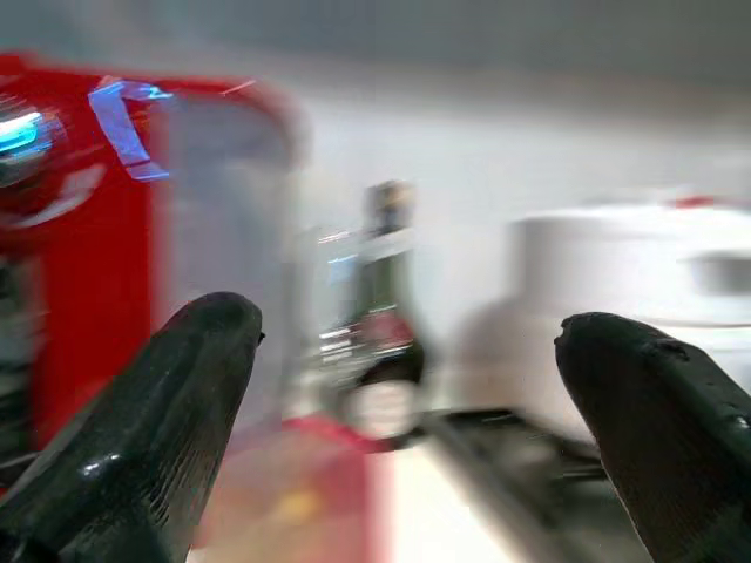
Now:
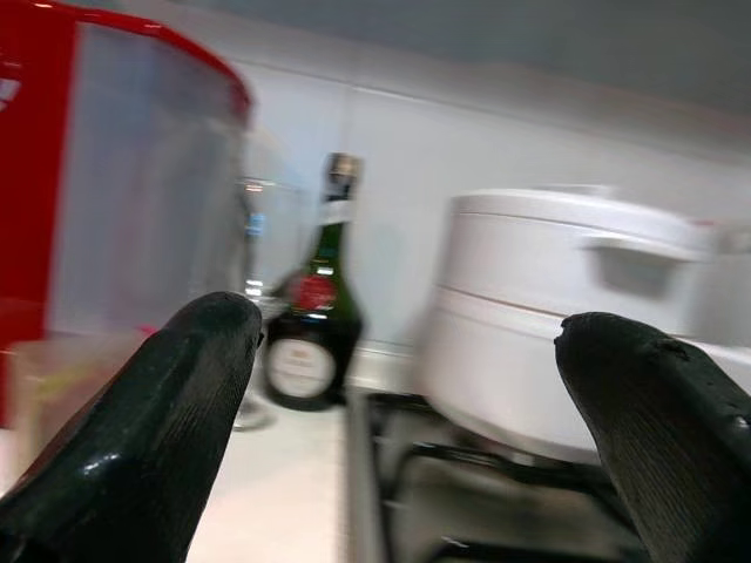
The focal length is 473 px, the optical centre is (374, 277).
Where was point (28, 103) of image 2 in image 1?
[116, 189]
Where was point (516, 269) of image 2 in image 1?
[634, 282]
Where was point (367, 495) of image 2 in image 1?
[541, 534]
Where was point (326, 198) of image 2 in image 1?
[379, 229]
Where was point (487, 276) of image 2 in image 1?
[600, 292]
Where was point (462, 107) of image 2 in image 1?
[475, 113]
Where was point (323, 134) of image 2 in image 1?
[344, 158]
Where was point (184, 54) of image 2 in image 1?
[264, 106]
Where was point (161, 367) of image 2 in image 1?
on the gripper
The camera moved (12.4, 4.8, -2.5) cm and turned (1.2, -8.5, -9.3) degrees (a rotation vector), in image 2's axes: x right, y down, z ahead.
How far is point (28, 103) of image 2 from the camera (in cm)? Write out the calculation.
In image 1: (116, 189)
Lens distortion: small
With the camera's turn undone = (116, 189) rotated by (-1.2, 8.5, 9.3) degrees = (217, 172)
Disparity in x = 217 - 28 = 189 px
Pixels from centre = 217 - 374 = -157 px
Depth = (focal length * move right - pixels from centre * move ahead) / disparity = (473 * 12.4 - (-157) * (-2.5)) / 189 = (5865.2 - 392.5) / 189 = 5472.7 / 189 = 29.0 cm
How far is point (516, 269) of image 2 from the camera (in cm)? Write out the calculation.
In image 1: (634, 282)
Lens distortion: small
With the camera's turn undone = (634, 282) rotated by (-1.2, 8.5, 9.3) degrees = (729, 345)
Disparity in x = 729 - 516 = 213 px
Pixels from centre = 729 - 374 = 355 px
Depth = (focal length * move right - pixels from centre * move ahead) / disparity = (473 * 12.4 - 355 * (-2.5)) / 213 = (5865.2 - (-887.5)) / 213 = 6752.7 / 213 = 31.7 cm
